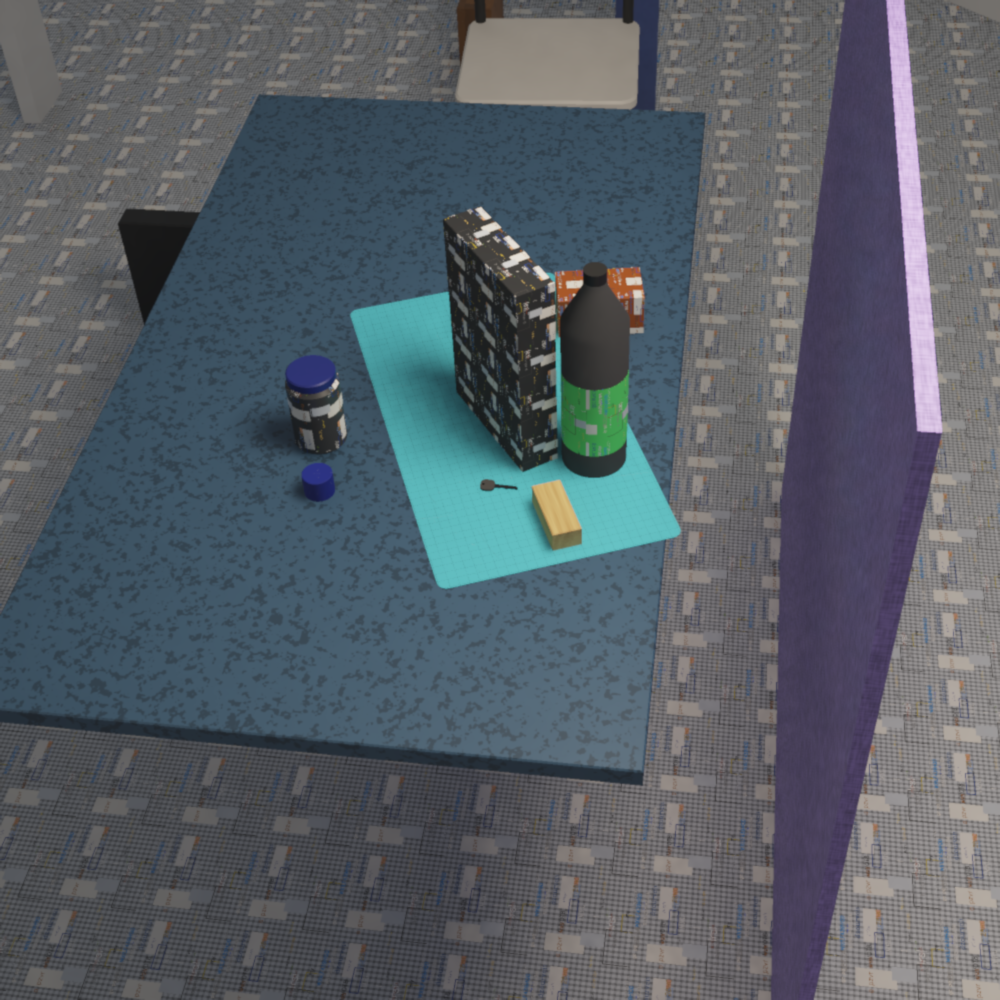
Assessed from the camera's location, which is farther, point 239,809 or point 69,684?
point 239,809

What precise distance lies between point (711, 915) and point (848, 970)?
24.0 centimetres

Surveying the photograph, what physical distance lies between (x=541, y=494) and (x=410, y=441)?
0.23 metres

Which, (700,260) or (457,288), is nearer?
(457,288)

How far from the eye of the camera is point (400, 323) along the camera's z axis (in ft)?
7.46

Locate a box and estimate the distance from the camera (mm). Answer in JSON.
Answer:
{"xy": [503, 336], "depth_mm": 1909}

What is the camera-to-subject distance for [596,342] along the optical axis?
1.86m

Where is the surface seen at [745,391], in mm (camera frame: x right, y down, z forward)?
(575, -254, 3534)

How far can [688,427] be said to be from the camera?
11.330ft

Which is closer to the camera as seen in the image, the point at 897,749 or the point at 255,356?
the point at 255,356

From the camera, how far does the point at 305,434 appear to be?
2.05 metres

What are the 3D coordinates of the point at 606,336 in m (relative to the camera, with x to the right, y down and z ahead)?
(0.131, -0.201, 1.855)

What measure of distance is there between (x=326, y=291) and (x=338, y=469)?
0.40 meters

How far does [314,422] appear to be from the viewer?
6.648 feet

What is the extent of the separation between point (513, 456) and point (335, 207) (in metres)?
0.69

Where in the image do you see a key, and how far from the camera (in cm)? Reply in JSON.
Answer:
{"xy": [491, 485], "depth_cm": 201.3}

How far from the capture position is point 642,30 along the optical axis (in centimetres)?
416.2

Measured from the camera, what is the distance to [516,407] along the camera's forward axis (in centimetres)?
196.1

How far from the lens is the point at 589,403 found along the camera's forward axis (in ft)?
6.32
